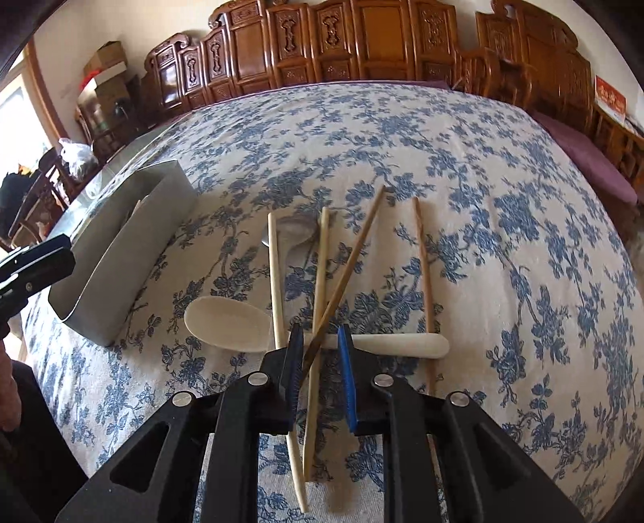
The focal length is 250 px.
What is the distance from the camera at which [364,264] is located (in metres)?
0.168

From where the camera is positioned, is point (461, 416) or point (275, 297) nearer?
point (461, 416)

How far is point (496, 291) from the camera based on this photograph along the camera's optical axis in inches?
5.36

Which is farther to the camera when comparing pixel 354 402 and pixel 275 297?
pixel 275 297

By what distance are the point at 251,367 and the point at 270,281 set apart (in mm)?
62

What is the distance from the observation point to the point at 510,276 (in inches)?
5.50

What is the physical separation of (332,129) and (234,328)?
292 millimetres

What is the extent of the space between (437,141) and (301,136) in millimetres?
181

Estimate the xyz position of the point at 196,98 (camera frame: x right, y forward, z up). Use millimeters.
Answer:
(-809, 1173, 1127)

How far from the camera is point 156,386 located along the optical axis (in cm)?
13.5

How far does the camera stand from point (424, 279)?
15.0 cm

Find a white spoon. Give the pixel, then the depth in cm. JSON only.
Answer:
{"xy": [229, 324], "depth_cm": 14.6}

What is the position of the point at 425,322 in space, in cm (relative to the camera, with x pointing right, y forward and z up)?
(6.2, 13.6, -3.0)

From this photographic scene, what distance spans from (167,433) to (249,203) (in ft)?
0.709

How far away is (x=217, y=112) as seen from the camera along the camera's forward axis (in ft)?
1.706

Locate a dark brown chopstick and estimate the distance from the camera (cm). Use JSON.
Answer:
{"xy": [350, 266], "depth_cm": 16.5}

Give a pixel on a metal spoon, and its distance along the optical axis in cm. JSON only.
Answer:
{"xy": [293, 233], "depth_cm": 19.5}

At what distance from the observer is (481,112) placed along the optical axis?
31.9 centimetres

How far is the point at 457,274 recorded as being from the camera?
0.492ft

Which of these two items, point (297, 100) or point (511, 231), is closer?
point (511, 231)
